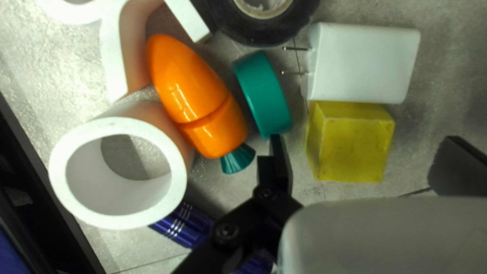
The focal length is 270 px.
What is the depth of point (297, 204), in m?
0.102
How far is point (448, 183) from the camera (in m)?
0.139
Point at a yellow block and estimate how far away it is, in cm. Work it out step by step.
Position in the image: (350, 126)
Opposite edges: (347, 181), (351, 102)
Apparent size = √((351 − 347)² + (181 − 102)²) = 79 px
True size ≈ 4.5 cm
Distance from the camera = focal length × true size ÷ apparent size = 270 × 4.5 ÷ 79 = 15.4 cm
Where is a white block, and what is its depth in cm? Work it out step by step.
Position in the image: (362, 55)
Opposite edges: (308, 60), (413, 68)
Apparent size = √((413 − 308)² + (68 − 60)²) = 105 px
True size ≈ 5.4 cm
Distance from the camera = focal length × true size ÷ apparent size = 270 × 5.4 ÷ 105 = 13.9 cm
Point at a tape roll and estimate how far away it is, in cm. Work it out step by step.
Position in the image: (252, 68)
Opposite edges: (247, 101), (281, 87)
Apparent size = √((281 − 247)² + (101 − 87)²) = 37 px
True size ≈ 1.9 cm
Distance from the camera = focal length × true size ÷ apparent size = 270 × 1.9 ÷ 37 = 13.9 cm
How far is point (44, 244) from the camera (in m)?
0.177
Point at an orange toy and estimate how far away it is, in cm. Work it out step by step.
Position in the image: (196, 98)
Opposite edges: (153, 35), (232, 150)
Apparent size = √((232 − 153)² + (150 − 35)²) = 140 px
True size ≈ 7.0 cm
Distance from the camera = focal length × true size ÷ apparent size = 270 × 7.0 ÷ 140 = 13.5 cm
